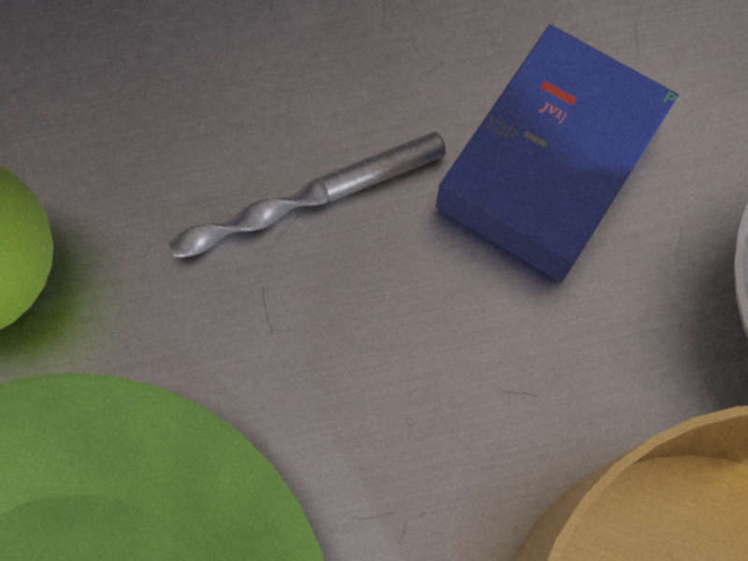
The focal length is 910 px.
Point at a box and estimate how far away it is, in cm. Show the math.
Pixel: (554, 151)
Edge pixels: (495, 243), (610, 57)
Span in pixels = √((610 - 495)² + (243 - 57)²) = 219 px
Actual span ≈ 9.7 cm
Distance from the camera = focal length · actual span / span in pixels = 910 · 9.7 / 219 = 40.3 cm
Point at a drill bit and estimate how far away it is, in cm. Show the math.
Pixel: (314, 193)
Edge pixels: (171, 249), (443, 142)
Span in pixels = √((443 - 171)² + (249 - 142)²) = 292 px
Actual span ≈ 12.9 cm
Distance from the camera = focal length · actual span / span in pixels = 910 · 12.9 / 292 = 40.2 cm
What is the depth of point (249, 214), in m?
0.400
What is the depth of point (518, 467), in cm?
37.5
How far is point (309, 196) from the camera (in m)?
0.401
